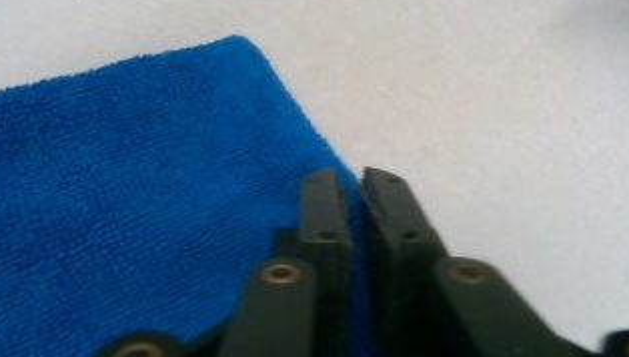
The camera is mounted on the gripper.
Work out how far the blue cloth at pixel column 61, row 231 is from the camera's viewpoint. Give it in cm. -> 8.9 centimeters
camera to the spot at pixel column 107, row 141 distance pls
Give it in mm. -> 100 millimeters
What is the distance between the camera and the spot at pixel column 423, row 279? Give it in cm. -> 7.4 centimeters
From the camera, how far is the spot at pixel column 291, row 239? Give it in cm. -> 8.1 centimeters
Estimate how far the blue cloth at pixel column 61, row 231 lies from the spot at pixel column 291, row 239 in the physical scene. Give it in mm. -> 49 millimeters
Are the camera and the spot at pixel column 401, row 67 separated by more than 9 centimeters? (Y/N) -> Y
